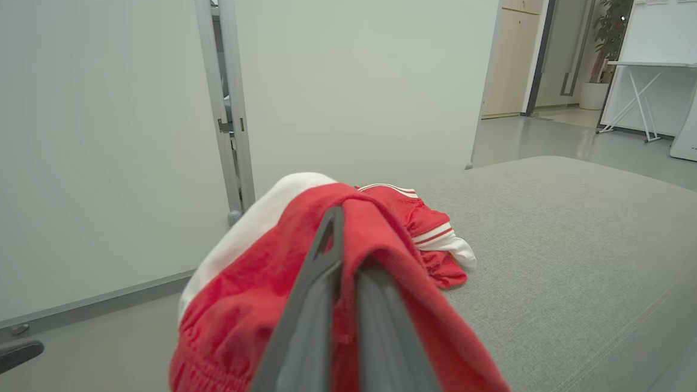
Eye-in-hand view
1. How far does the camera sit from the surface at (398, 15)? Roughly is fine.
84 cm
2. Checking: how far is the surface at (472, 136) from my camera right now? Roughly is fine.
120 cm
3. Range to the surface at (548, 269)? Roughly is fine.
39 cm
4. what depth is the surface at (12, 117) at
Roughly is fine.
52 cm
